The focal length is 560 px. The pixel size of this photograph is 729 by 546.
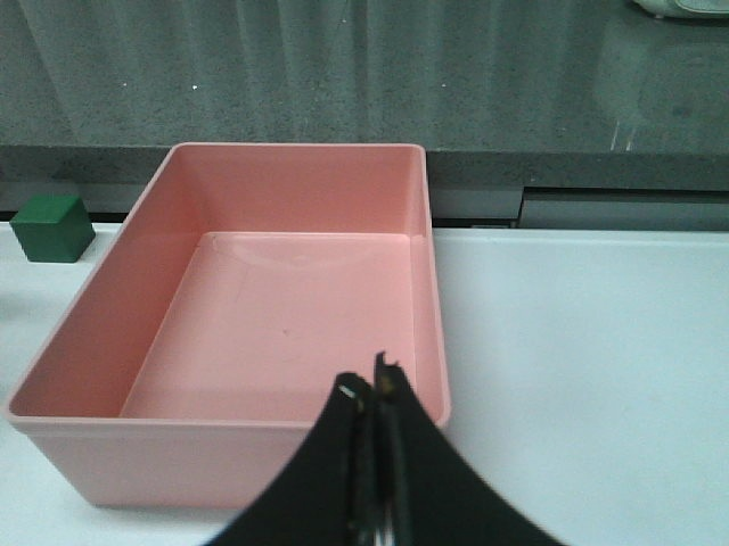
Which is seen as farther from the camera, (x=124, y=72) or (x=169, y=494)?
(x=124, y=72)

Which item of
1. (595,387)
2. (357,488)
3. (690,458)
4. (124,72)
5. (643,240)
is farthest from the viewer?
(124,72)

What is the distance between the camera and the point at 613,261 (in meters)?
0.557

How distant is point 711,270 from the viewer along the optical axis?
21.49 inches

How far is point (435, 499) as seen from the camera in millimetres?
70

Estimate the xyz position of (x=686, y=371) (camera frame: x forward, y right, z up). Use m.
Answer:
(0.449, 0.258, -0.089)

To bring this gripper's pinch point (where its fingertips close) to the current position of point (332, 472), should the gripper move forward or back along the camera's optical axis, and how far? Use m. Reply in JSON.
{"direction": "back", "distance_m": 0.040}

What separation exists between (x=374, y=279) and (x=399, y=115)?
0.192 metres

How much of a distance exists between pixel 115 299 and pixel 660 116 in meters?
0.560

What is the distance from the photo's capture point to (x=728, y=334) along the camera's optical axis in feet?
1.572

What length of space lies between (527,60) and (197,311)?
526 millimetres

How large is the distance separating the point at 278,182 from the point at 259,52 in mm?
295

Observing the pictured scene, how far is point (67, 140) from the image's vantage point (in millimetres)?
567

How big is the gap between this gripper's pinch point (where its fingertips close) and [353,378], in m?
0.008

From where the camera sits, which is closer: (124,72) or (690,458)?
(690,458)

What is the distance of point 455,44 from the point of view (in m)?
0.782

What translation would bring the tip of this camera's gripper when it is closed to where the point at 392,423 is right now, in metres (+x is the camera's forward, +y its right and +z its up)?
(-0.026, 0.002, 0.006)

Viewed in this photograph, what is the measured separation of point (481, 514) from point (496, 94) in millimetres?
639

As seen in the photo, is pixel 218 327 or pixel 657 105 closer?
pixel 218 327

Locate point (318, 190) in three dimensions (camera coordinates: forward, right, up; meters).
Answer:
(0.563, -0.043, 0.070)

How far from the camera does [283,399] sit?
428mm

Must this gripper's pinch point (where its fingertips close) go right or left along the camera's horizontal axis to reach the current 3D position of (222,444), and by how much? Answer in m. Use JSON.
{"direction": "left", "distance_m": 0.078}

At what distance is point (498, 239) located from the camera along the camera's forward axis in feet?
1.926

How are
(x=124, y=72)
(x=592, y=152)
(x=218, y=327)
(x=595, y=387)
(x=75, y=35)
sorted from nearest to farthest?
(x=595, y=387), (x=218, y=327), (x=592, y=152), (x=124, y=72), (x=75, y=35)

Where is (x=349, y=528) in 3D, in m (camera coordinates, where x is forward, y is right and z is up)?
(0.065, -0.001, -0.031)

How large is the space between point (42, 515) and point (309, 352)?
210 mm

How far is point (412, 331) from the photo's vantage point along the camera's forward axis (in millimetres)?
483
